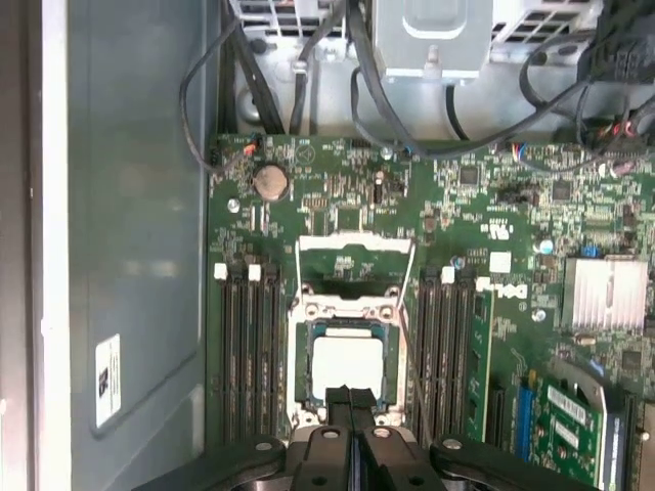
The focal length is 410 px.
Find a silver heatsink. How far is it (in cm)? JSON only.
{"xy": [604, 288], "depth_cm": 24.7}
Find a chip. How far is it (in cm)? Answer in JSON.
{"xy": [469, 176], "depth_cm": 25.5}
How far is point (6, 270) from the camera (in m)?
0.108
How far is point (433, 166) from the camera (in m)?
0.256
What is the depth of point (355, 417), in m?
0.129
